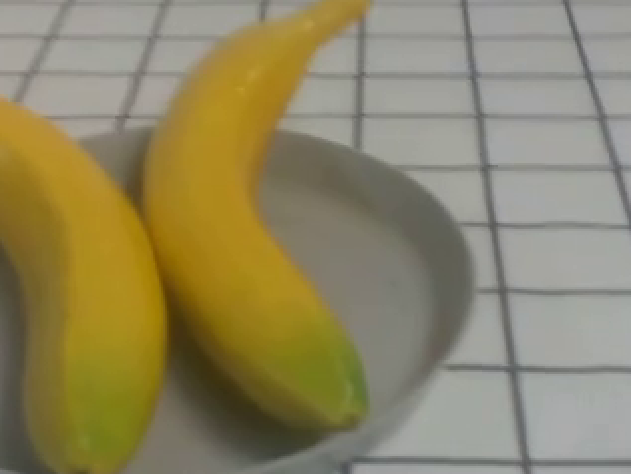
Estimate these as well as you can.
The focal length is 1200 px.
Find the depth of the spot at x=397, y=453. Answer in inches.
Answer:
13.4 inches
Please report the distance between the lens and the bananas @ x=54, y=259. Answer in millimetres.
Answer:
349 millimetres
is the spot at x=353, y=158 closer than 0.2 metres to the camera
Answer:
No
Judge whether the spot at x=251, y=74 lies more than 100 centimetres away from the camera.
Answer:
No
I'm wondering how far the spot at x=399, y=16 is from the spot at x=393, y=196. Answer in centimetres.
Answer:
19.2 centimetres
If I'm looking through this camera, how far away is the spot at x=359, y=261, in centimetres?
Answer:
41.4 centimetres
